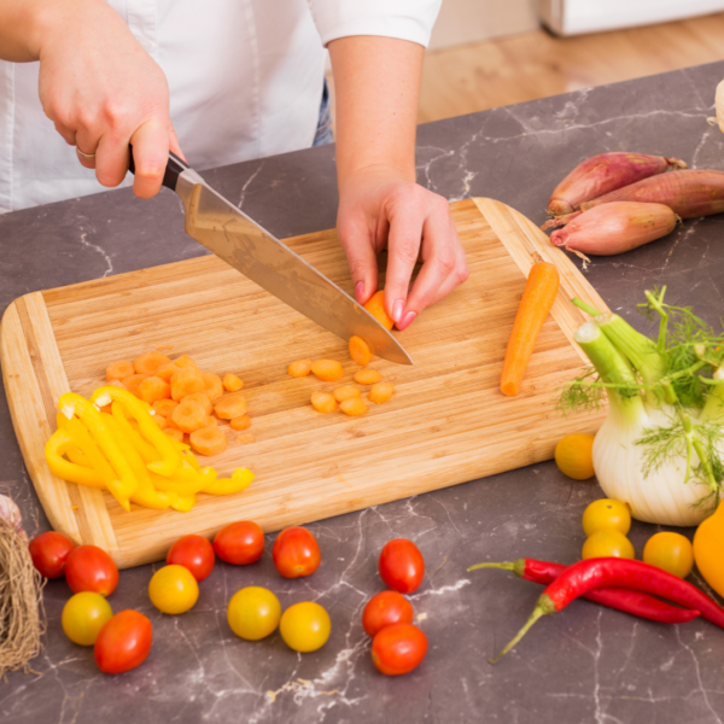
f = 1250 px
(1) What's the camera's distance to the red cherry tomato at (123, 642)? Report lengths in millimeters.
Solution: About 675 mm from the camera.
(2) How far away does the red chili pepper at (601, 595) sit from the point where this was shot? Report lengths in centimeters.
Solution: 69.6 cm.
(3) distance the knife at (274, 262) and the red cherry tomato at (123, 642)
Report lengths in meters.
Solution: 0.286 m or so.
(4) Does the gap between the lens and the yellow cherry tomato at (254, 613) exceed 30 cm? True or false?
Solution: True.
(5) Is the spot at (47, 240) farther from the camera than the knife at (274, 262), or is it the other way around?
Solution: The spot at (47, 240).
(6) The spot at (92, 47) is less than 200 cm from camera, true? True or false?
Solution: True.
